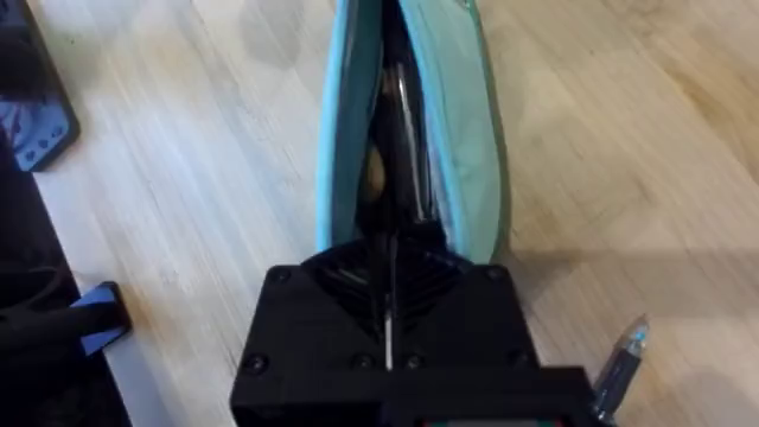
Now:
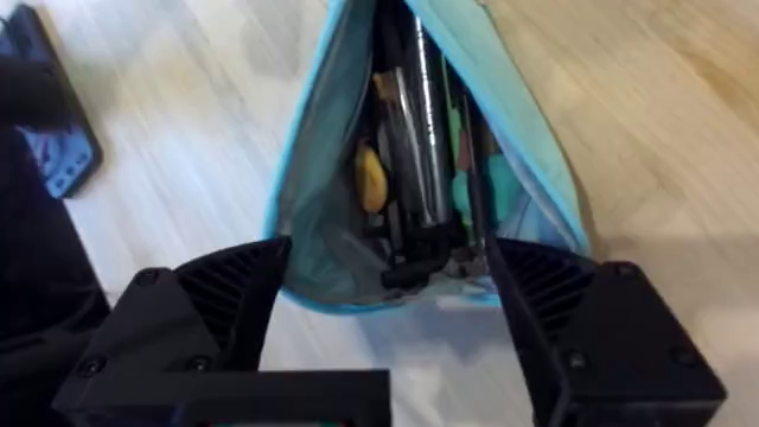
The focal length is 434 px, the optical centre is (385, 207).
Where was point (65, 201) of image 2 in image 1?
[35, 174]
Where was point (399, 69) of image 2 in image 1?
[400, 68]
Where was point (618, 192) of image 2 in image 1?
[603, 200]
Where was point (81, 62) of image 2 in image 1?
[61, 30]
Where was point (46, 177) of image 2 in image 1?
[15, 148]
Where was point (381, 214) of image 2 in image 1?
[374, 207]
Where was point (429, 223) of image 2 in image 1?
[421, 219]
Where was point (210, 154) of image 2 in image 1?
[197, 137]
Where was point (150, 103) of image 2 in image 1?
[135, 80]
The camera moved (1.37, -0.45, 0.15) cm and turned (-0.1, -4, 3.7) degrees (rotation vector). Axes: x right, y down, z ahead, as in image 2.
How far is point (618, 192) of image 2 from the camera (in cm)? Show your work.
In image 1: (603, 200)
Lens distortion: small
Corrected for the turn = (603, 200) rotated by (0.1, 4, -3.7) degrees = (641, 183)
Shift in x = 641 − 618 = 23 px
Pixels from centre = 641 − 385 = 256 px
Depth = (focal length × move right − pixels from centre × move ahead) ÷ shift = (434 × 1.37 − 256 × 0.15) ÷ 23 = (594.58 − 38.4) ÷ 23 = 556.18 ÷ 23 = 24.2 cm
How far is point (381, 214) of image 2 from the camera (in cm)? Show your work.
In image 1: (374, 207)
Lens distortion: small
Corrected for the turn = (374, 207) rotated by (0.1, 4, -3.7) degrees = (404, 206)
Shift in x = 404 − 381 = 23 px
Pixels from centre = 404 − 385 = 19 px
Depth = (focal length × move right − pixels from centre × move ahead) ÷ shift = (434 × 1.37 − 19 × 0.15) ÷ 23 = (594.58 − 2.85) ÷ 23 = 591.73 ÷ 23 = 25.7 cm
